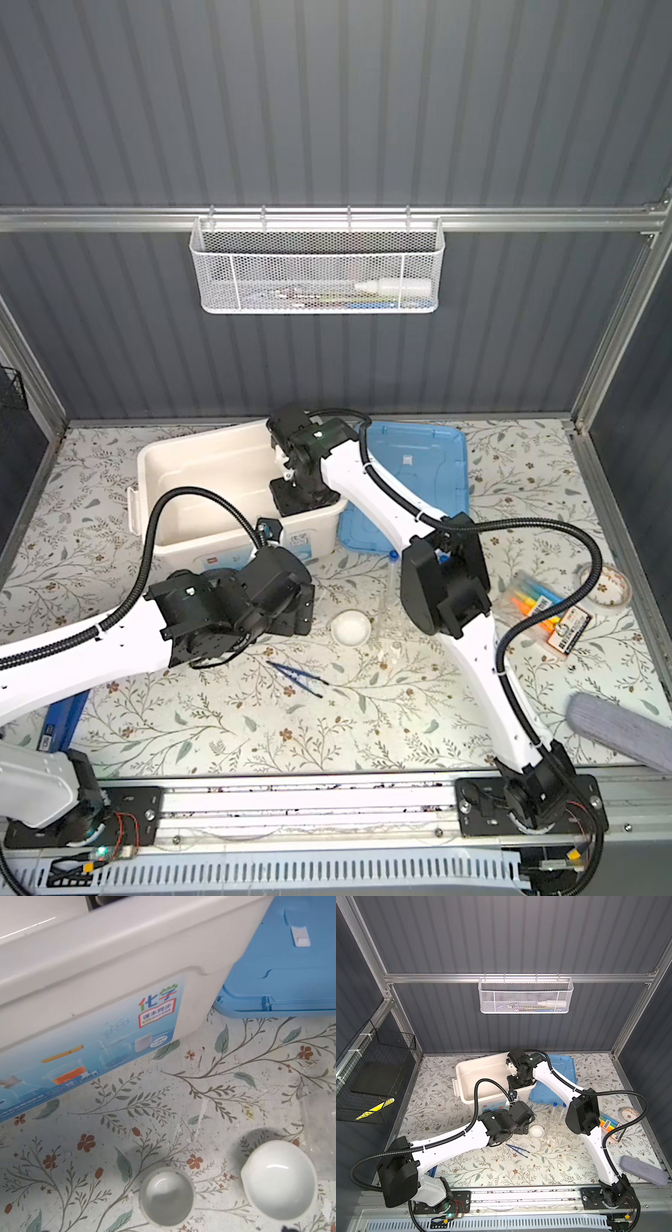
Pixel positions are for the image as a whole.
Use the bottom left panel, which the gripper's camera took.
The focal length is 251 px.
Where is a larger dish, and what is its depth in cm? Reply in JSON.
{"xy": [279, 1180], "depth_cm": 23.2}
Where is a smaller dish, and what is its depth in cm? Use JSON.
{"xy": [168, 1197], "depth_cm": 22.3}
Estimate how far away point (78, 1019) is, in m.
0.137
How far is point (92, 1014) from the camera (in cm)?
13.9
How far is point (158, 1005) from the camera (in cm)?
16.9
